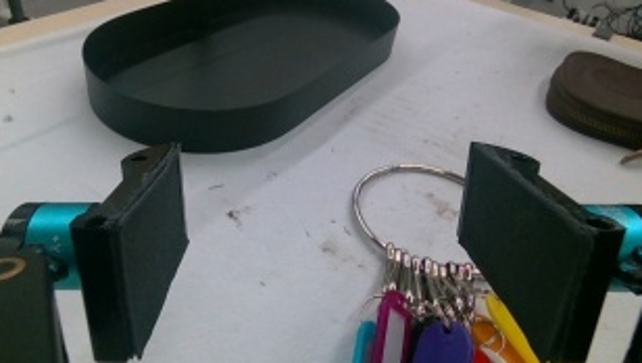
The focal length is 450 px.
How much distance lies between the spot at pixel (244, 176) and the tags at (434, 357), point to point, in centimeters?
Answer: 13.7 cm
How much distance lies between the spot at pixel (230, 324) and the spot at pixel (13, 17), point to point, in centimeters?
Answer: 119.4 cm
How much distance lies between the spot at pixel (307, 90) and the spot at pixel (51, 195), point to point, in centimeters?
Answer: 15.8 cm
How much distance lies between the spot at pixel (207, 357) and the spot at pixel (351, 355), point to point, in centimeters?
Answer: 5.6 cm
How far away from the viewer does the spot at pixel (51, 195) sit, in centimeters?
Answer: 21.5 cm
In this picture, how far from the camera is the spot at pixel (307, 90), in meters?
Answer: 0.285 m
